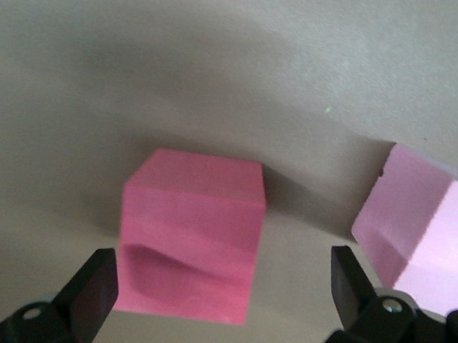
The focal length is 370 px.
Prompt: Horizontal and vertical move so the jaws point at the pink block at (x=193, y=211), in cm?
Response: 1.2 centimetres left, 2.3 centimetres up

